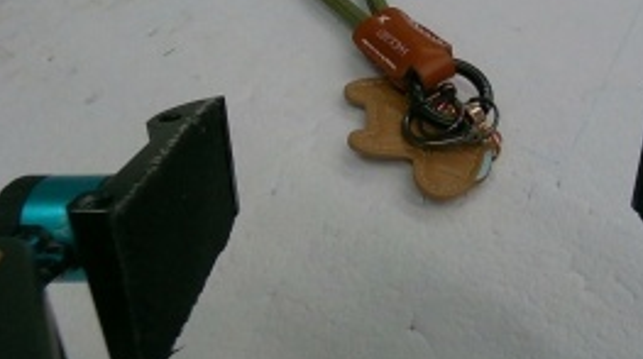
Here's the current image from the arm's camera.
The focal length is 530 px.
Input: How far does the camera sit from the orange tag @ (407, 52)? In metres, please. Format: JSON
Output: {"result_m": 0.175}
Input: How wide must the gripper open to fit around the orange tag @ (407, 52)? In metres, please. Format: JSON
Output: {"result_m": 0.021}
